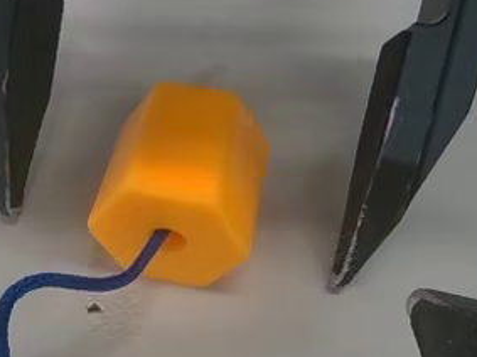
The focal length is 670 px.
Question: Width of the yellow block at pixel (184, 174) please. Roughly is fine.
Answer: 3 centimetres

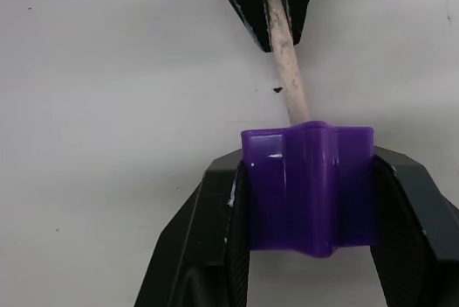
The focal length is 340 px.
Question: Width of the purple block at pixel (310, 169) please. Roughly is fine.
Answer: 3 centimetres

